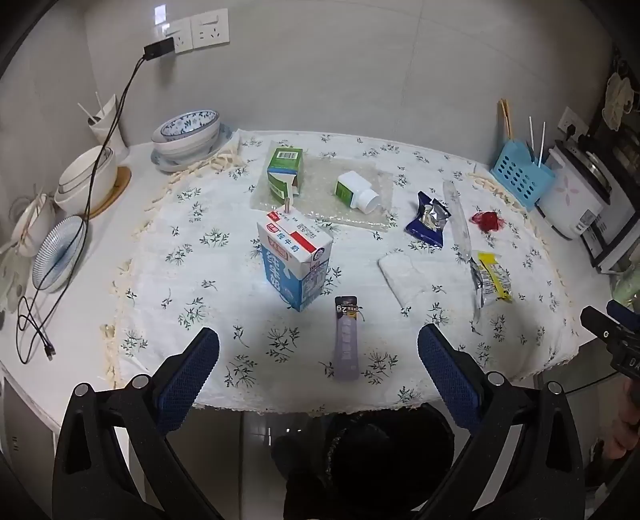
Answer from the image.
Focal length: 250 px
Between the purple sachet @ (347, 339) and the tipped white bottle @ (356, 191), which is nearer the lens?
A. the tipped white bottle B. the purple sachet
B. the purple sachet
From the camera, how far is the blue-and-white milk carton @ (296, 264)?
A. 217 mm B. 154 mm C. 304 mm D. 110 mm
A. 217 mm
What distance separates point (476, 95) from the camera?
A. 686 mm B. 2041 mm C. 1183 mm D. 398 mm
D. 398 mm
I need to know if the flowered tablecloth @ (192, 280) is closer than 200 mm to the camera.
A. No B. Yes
A. No
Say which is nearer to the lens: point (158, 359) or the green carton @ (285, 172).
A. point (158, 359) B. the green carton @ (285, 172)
A. point (158, 359)
